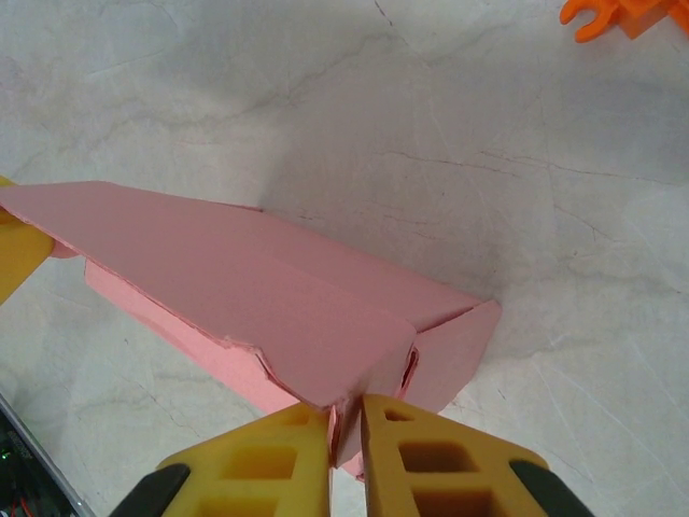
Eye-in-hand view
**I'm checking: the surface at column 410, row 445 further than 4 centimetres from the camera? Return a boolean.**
true

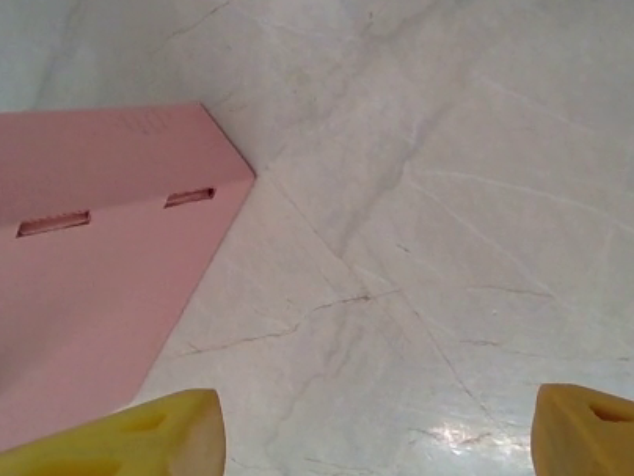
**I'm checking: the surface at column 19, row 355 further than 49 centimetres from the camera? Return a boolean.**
false

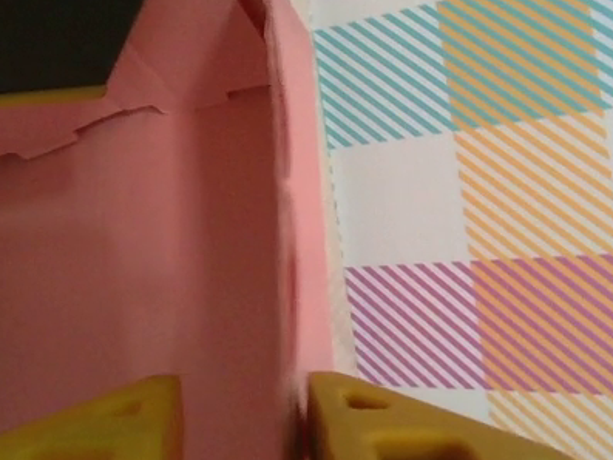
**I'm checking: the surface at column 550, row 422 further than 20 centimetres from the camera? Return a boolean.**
true

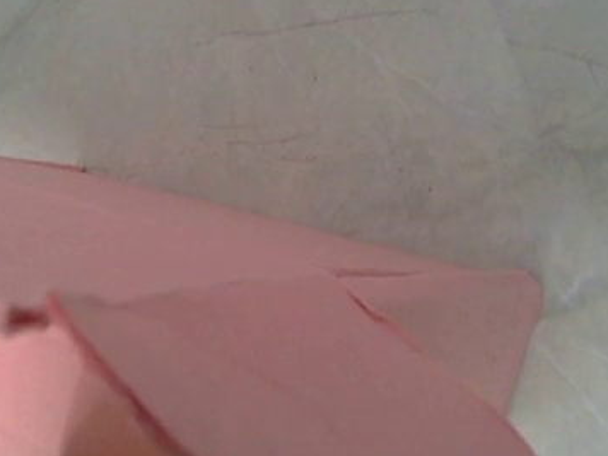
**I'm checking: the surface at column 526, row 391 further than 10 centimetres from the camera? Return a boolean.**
true

